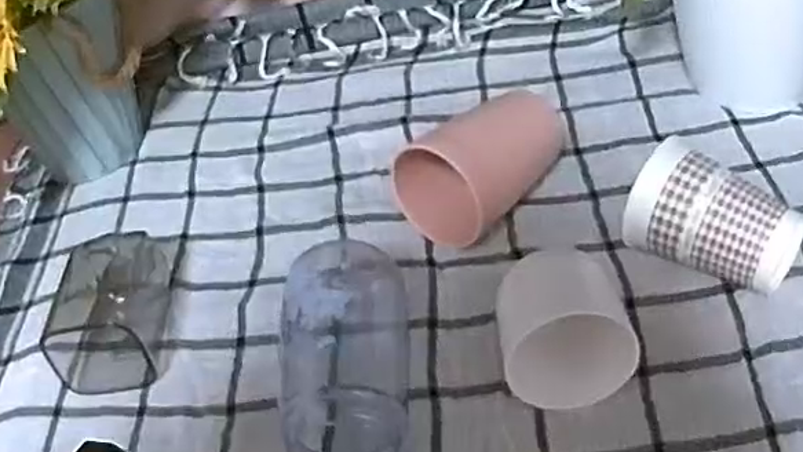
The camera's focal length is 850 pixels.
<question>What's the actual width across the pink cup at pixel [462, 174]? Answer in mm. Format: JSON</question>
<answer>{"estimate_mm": 66}</answer>
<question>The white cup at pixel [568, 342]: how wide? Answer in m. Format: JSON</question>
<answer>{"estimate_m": 0.063}</answer>
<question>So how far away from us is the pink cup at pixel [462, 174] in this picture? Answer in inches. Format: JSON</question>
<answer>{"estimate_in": 19.7}</answer>
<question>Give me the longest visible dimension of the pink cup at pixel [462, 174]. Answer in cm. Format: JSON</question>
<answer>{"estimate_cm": 11.9}</answer>
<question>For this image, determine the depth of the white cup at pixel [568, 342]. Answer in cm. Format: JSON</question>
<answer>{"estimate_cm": 41.3}</answer>
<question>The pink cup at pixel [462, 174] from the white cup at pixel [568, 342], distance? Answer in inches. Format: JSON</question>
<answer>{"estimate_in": 5.3}</answer>
